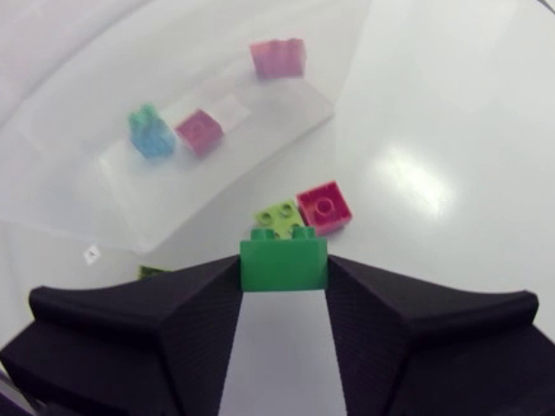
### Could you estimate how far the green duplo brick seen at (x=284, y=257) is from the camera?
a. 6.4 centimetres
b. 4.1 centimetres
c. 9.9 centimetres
c

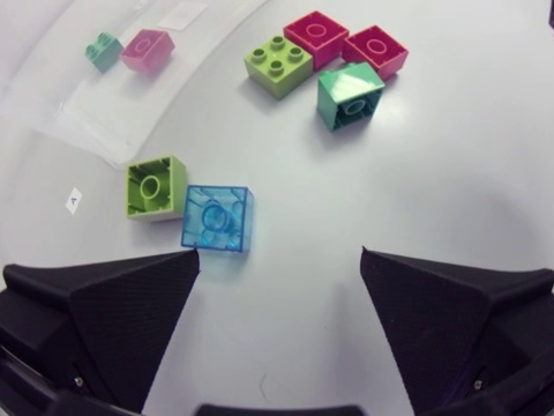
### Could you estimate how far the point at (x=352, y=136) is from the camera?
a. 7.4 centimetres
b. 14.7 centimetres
b

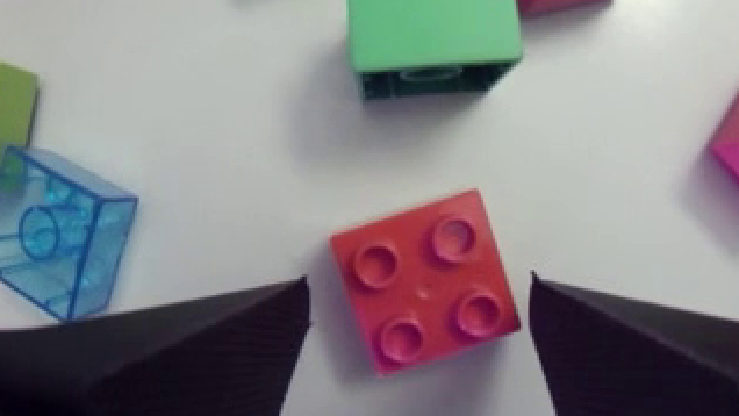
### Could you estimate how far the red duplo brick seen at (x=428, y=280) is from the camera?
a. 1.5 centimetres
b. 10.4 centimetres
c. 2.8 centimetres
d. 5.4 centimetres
b

